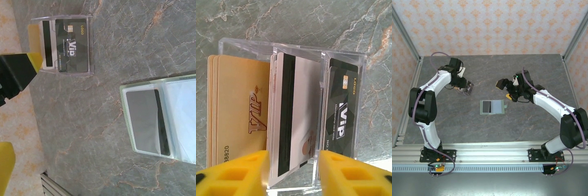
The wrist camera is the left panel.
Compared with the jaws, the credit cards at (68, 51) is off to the left.
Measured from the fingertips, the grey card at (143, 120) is 16.9cm away.
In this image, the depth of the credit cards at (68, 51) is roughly 33.0cm.
